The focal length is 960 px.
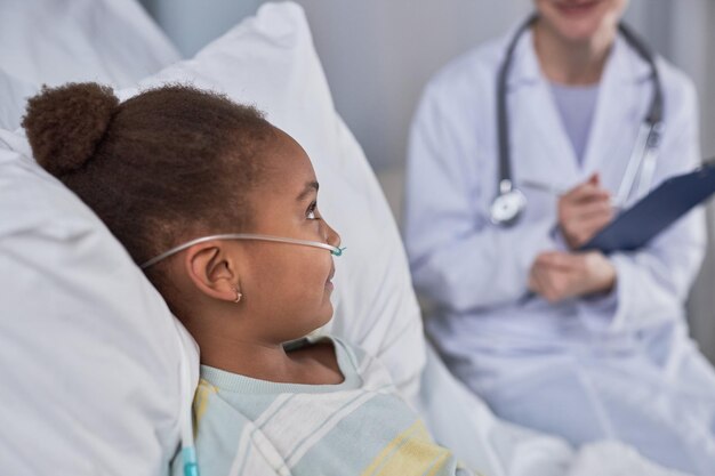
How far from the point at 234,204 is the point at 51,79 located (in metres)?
0.44

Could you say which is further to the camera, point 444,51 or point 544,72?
point 444,51

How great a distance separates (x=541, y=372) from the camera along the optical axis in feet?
4.97

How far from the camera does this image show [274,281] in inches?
31.9

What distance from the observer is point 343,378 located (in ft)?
3.01

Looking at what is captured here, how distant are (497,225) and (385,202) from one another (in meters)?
0.45

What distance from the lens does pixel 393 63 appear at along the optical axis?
2053 millimetres

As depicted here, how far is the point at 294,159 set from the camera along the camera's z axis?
82 centimetres

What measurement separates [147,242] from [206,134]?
0.10m

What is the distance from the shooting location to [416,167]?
5.37ft

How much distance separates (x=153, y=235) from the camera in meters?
0.76

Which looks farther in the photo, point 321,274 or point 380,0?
point 380,0

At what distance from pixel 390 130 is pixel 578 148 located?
49cm

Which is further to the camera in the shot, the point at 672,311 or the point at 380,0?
the point at 380,0

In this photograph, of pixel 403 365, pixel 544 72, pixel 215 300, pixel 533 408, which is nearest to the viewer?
pixel 215 300

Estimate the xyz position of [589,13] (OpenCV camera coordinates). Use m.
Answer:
(0.39, -0.38, 1.63)

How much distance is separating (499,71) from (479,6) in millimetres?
605

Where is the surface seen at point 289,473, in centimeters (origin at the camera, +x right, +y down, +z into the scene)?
(-5, 19, 76)

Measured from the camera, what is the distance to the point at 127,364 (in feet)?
2.30

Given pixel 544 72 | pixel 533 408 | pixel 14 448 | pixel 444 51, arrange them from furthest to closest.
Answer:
1. pixel 444 51
2. pixel 544 72
3. pixel 533 408
4. pixel 14 448

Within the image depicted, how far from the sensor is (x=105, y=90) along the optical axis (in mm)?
786

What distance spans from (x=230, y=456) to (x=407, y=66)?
1462mm

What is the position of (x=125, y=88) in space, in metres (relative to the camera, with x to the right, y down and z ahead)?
(-0.24, -0.16, 1.01)
